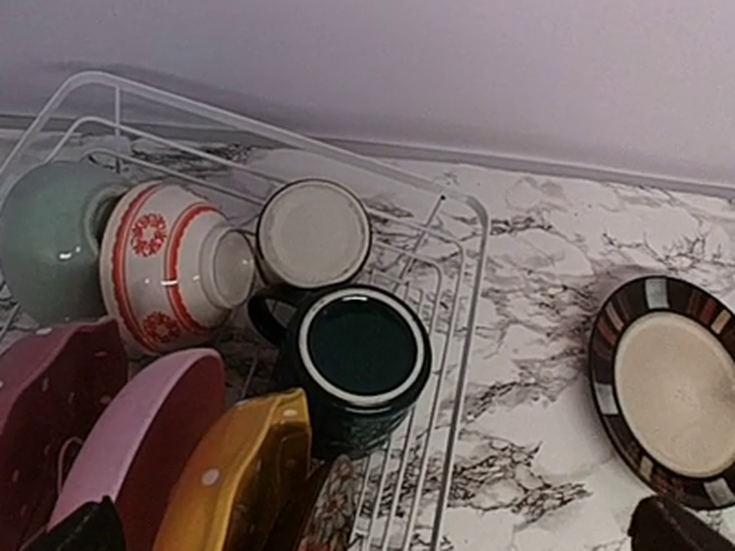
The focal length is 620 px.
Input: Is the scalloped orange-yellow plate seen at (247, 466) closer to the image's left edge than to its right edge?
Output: yes
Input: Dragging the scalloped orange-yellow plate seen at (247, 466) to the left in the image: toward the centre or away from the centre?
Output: away from the centre
